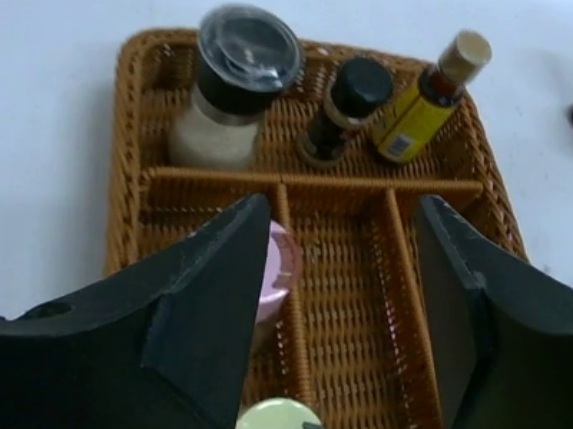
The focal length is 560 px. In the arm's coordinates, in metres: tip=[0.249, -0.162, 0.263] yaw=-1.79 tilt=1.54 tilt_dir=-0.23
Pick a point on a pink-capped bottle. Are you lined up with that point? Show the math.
Pink-capped bottle: pixel (278, 270)
Going straight down, the gripper lands at: (179, 407)
Gap right in the image ≈ 0.021 m
Gap up in the image ≈ 0.044 m
Image right, in the arm's axes = (cos(yaw), sin(yaw)) = (cos(-1.79), sin(-1.79)) = (-0.217, -0.976)
Image up, in the arm's axes = (-sin(yaw), cos(yaw)) = (0.976, -0.217)
Move = gap right × image right + gap up × image up = 0.021 × (-0.217, -0.976) + 0.044 × (0.976, -0.217) = (0.038, -0.030) m
New position = tip + move = (0.249, -0.162) + (0.038, -0.030) = (0.287, -0.192) m
Length of the move = √(0.038² + (-0.030)²) = 0.048 m
Lined up (within 0.02 m)? 0.048 ≥ 0.02, so no
